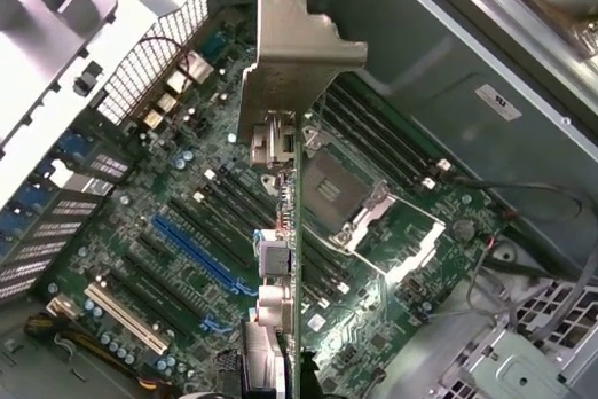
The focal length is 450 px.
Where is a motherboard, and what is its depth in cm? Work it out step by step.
Pixel: (160, 278)
Edge pixels: (130, 367), (366, 85)
Span in pixels = √((366 − 130)² + (367 − 85)²) = 368 px
Physical span ≈ 32.2 cm
Depth = focal length × physical span ÷ span in pixels = 450 × 32.2 ÷ 368 = 39.4 cm
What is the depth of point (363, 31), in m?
0.330
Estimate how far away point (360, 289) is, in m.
0.397
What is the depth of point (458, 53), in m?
0.266
